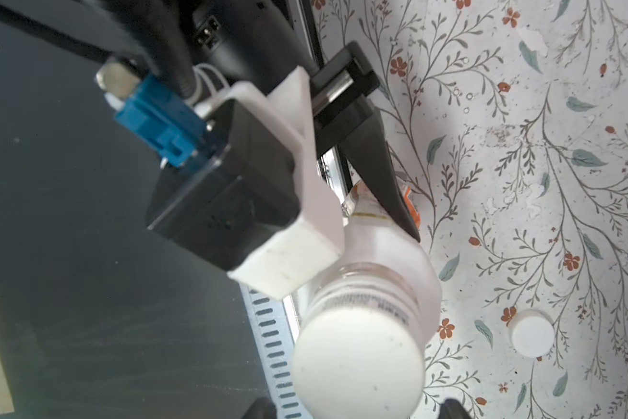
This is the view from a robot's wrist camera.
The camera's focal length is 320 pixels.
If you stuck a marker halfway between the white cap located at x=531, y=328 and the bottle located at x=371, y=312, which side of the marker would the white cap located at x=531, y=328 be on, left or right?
right
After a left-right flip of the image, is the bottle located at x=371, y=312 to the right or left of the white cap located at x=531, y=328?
right
